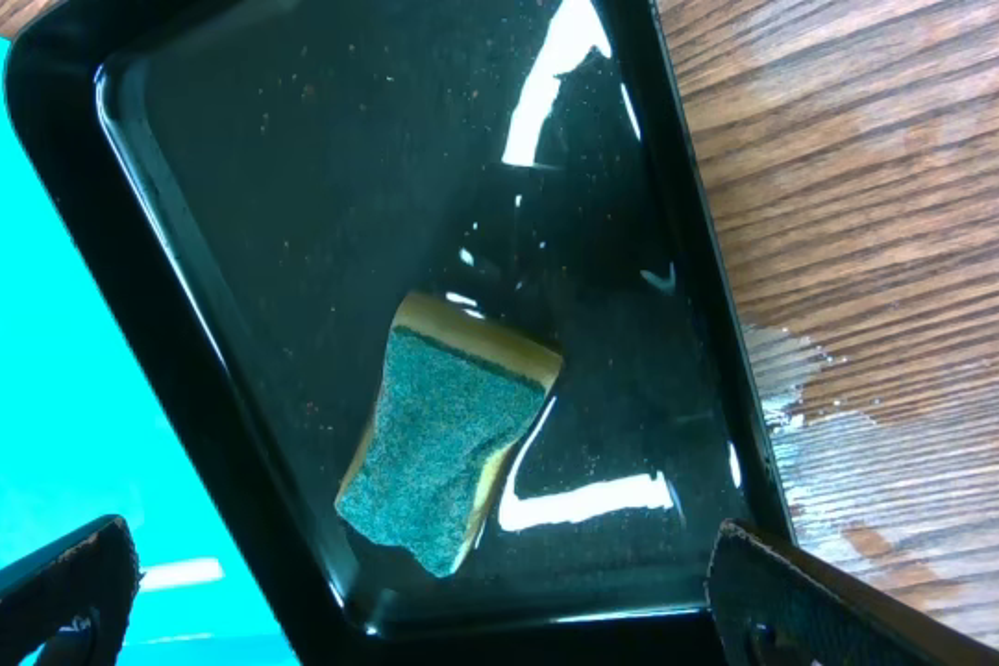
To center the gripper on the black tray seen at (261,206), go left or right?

Left.

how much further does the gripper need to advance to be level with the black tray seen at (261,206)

About 5.7 inches.

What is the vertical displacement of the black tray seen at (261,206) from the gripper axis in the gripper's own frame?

Up 0.9 inches.

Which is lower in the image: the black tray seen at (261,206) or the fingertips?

The fingertips.

